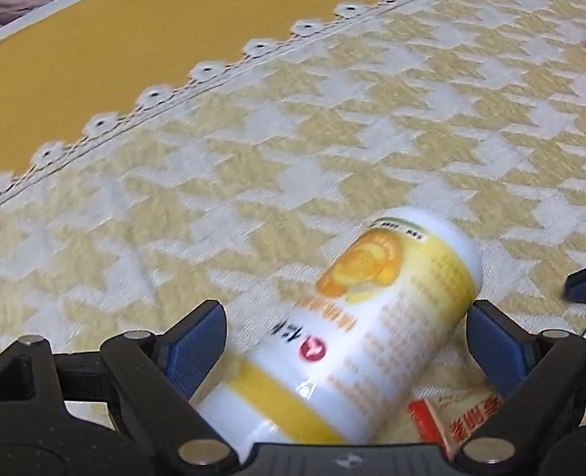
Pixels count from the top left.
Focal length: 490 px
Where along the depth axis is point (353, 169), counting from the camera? Estimated at 8.8 inches.
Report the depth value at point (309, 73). Point (309, 73) sits about 10.3 inches away.
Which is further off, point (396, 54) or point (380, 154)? Point (396, 54) is further.
